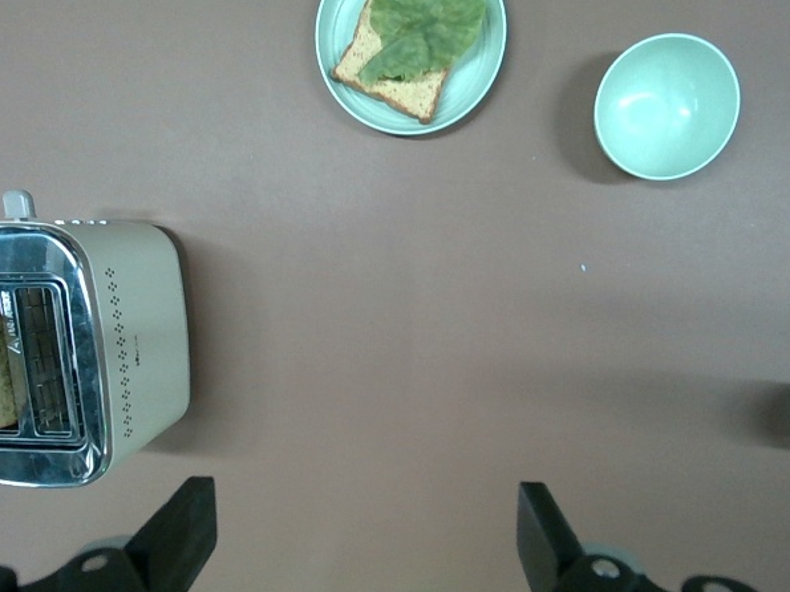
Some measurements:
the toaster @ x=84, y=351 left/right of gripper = left
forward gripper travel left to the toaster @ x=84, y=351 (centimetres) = 29.8
